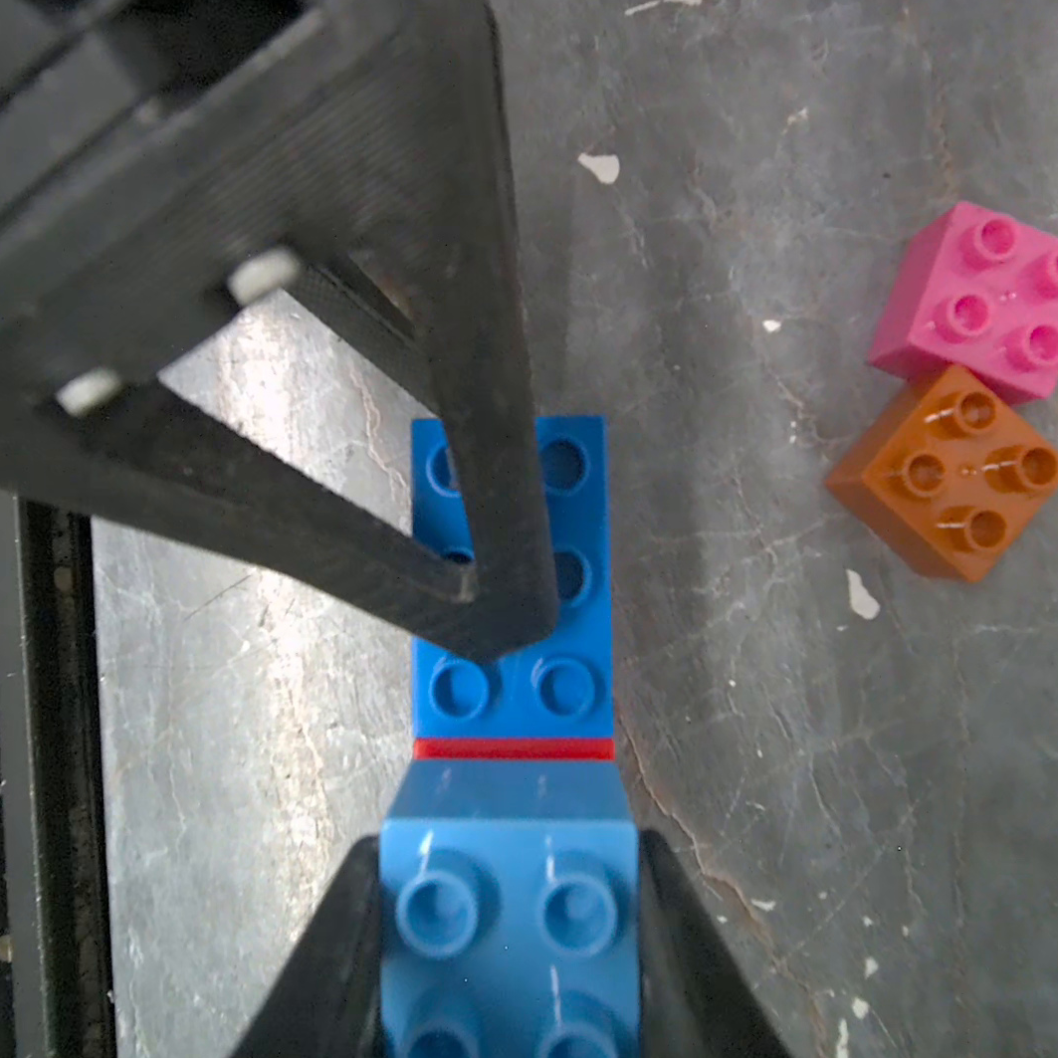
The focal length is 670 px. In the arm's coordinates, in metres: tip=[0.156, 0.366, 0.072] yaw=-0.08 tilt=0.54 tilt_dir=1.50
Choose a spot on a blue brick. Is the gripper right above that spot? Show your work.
Blue brick: pixel (507, 843)
Going straight down, the gripper lands at: (509, 869)
Gap right in the image ≈ 0.000 m
Gap up in the image ≈ 0.009 m
Image right, in the arm's axes = (cos(yaw), sin(yaw)) = (cos(-0.08), sin(-0.08)) = (0.997, -0.080)
Image up, in the arm's axes = (-sin(yaw), cos(yaw)) = (0.080, 0.997)
Move = gap right * image right + gap up * image up = 0.000 * (0.997, -0.080) + 0.009 * (0.080, 0.997) = (0.001, 0.009) m
Target = tip + move = (0.156, 0.366) + (0.001, 0.009) = (0.157, 0.375) m
Distance to move = sqrt(0.001^2 + 0.009^2) = 0.009 m
Lined up (within 0.02 m)? 0.009 < 0.02, so yes
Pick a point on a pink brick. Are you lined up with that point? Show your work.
Pink brick: pixel (991, 287)
Going straight down, the gripper lands at: (509, 869)
Gap right in the image ≈ 0.103 m
Gap up in the image ≈ 0.094 m
Image right, in the arm's axes = (cos(yaw), sin(yaw)) = (cos(-0.08), sin(-0.08)) = (0.997, -0.080)
Image up, in the arm's axes = (-sin(yaw), cos(yaw)) = (0.080, 0.997)
Move = gap right * image right + gap up * image up = 0.103 * (0.997, -0.080) + 0.094 * (0.080, 0.997) = (0.110, 0.085) m
Target = tip + move = (0.156, 0.366) + (0.110, 0.085) = (0.266, 0.451) m
Distance to move = sqrt(0.110^2 + 0.085^2) = 0.139 m
Lined up (within 0.02 m)? 0.139 >= 0.02, so no
